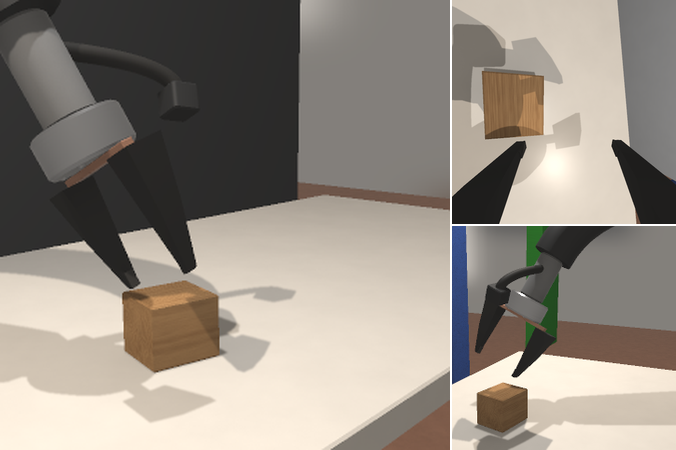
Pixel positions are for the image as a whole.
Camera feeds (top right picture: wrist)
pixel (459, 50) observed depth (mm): 161
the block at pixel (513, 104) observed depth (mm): 135
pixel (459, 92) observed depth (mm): 166
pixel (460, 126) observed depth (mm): 171
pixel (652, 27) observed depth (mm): 482
